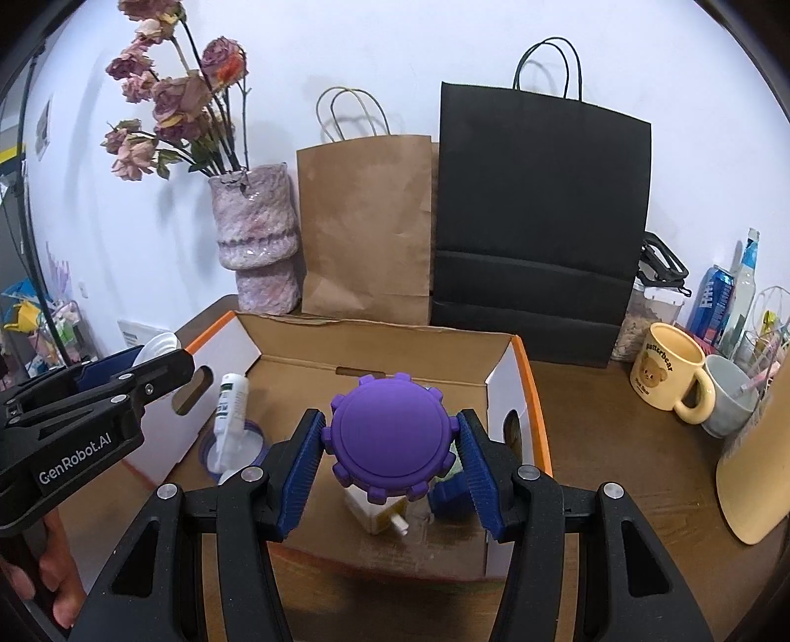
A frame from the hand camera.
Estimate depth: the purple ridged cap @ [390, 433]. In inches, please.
Maybe 4.2 in.
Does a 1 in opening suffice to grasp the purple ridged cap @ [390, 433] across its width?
no
